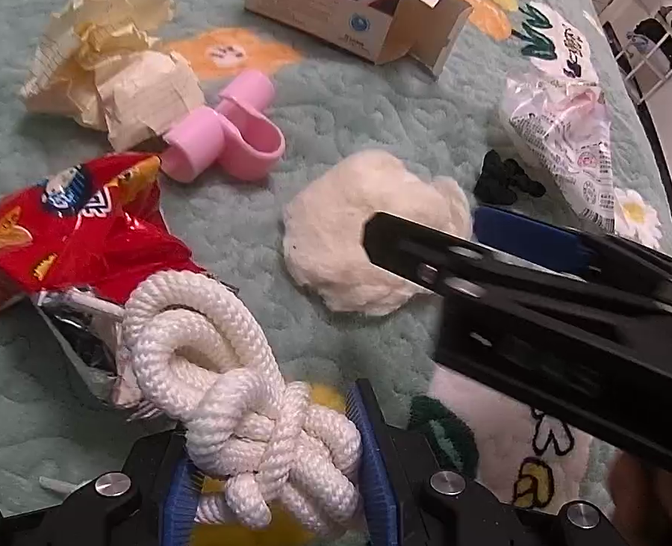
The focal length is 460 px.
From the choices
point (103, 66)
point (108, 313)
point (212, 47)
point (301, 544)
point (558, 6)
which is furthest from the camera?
point (558, 6)

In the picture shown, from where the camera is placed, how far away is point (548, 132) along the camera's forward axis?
0.824 ft

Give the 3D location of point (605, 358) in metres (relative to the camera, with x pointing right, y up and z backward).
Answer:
(0.055, -0.016, -0.081)

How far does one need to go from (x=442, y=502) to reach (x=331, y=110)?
22.3cm

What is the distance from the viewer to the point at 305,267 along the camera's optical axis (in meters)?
0.18

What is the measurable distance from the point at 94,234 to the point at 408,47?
0.25 metres

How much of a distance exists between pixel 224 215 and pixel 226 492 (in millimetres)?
131

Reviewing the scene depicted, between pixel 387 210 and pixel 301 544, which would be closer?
pixel 301 544

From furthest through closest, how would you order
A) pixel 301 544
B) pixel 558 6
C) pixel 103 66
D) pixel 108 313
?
pixel 558 6 → pixel 103 66 → pixel 301 544 → pixel 108 313

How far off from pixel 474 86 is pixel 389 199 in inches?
7.22

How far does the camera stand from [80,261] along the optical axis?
0.299 feet

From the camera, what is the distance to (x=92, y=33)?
0.15m

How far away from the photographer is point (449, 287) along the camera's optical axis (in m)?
0.10

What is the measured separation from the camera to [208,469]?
3.32 inches

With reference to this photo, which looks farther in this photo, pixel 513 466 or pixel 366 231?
pixel 513 466

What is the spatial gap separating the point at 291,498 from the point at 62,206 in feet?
0.34

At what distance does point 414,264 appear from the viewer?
14.0 centimetres

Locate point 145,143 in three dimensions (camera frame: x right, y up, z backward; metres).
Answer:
(-0.083, 0.059, -0.187)

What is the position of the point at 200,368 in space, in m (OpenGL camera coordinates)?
(-0.028, -0.020, -0.091)

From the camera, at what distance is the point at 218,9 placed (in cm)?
27.0

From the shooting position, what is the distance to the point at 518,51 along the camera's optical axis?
39.8cm

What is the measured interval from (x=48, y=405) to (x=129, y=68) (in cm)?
14.1

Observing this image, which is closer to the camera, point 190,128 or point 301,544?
point 301,544
